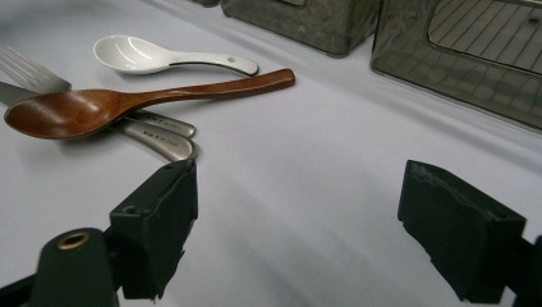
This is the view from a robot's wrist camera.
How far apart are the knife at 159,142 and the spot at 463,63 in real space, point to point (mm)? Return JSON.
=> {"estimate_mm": 186}
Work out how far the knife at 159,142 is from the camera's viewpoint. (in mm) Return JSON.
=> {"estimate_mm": 173}
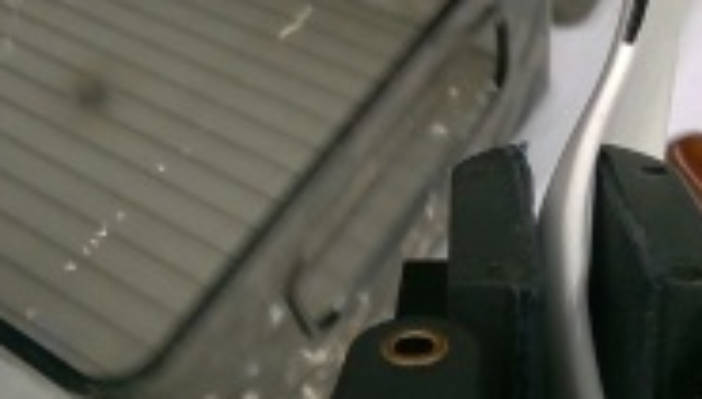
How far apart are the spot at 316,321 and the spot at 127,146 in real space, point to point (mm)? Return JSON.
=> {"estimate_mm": 112}
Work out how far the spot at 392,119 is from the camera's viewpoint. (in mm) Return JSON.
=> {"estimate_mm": 167}
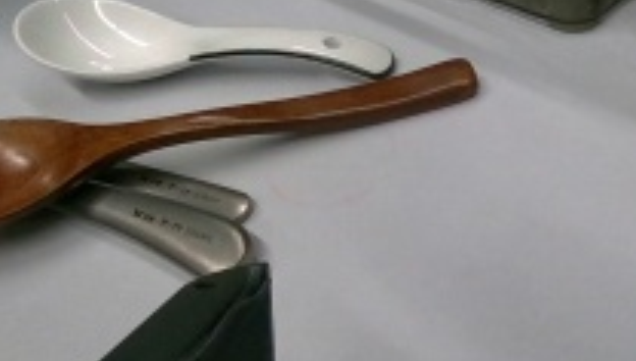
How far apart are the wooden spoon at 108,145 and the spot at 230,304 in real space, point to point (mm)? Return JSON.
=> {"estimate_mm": 130}
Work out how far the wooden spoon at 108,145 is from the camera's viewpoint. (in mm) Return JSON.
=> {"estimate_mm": 205}
